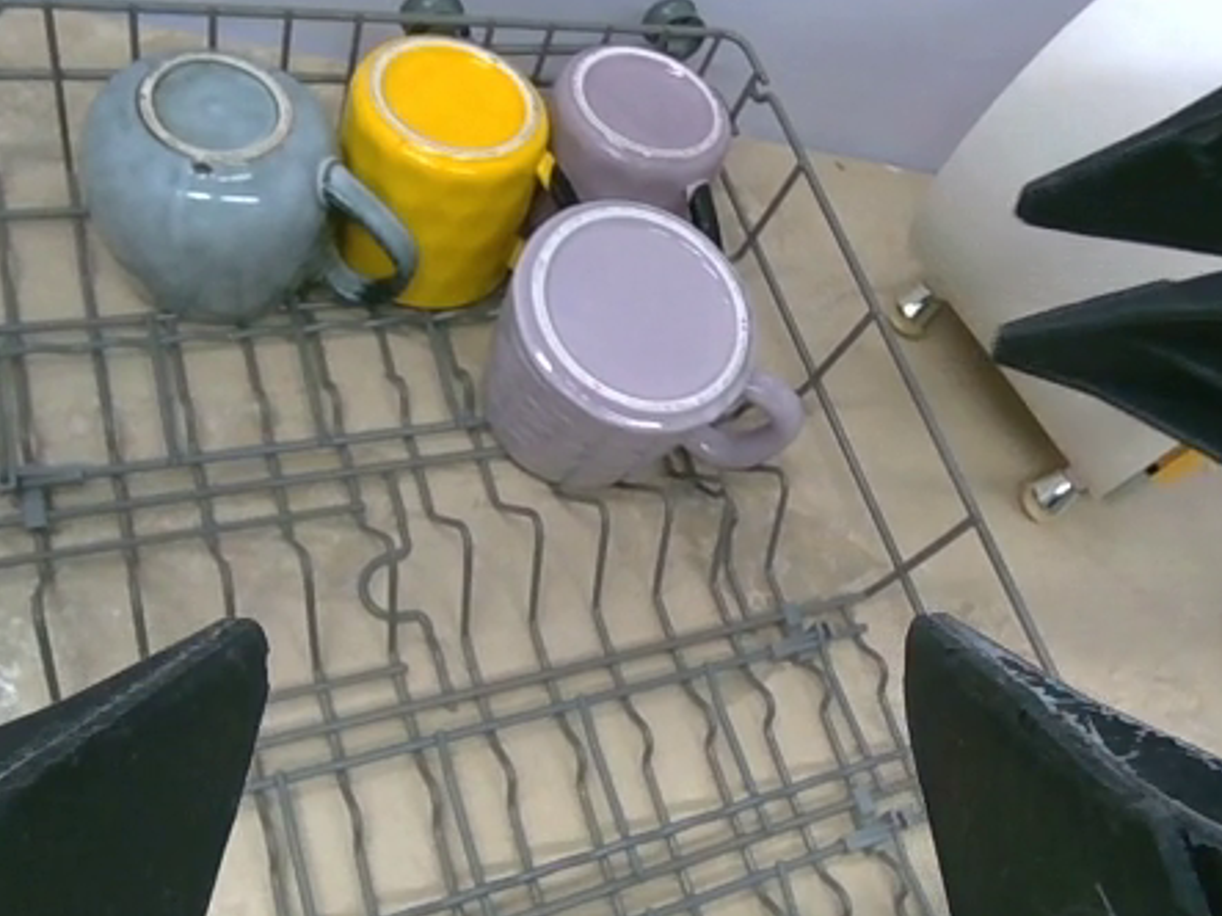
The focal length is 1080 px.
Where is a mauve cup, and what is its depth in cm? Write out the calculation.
Pixel: (619, 365)
Edge pixels: (616, 203), (651, 465)
Apparent size = √((651 − 616)² + (465 − 203)²) = 264 px
Real size ≈ 10.6 cm
Depth = focal length × real size ÷ apparent size = 1080 × 10.6 ÷ 264 = 43.4 cm
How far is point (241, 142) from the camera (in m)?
0.392
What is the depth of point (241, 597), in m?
0.409
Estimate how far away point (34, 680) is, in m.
0.371
